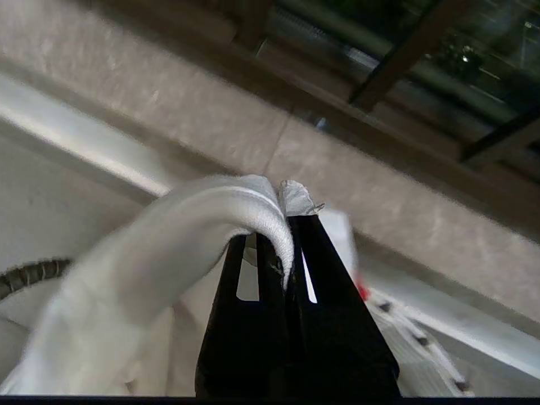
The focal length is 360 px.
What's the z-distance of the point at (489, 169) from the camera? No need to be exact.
393 millimeters

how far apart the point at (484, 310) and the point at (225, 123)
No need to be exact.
364 millimeters

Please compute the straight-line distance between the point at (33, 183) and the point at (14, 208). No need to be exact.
48 millimeters

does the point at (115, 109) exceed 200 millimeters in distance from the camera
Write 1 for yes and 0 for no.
1

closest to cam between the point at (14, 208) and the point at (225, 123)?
the point at (225, 123)

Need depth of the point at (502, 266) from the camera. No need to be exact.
425 millimeters

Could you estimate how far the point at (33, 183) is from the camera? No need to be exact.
557 millimeters

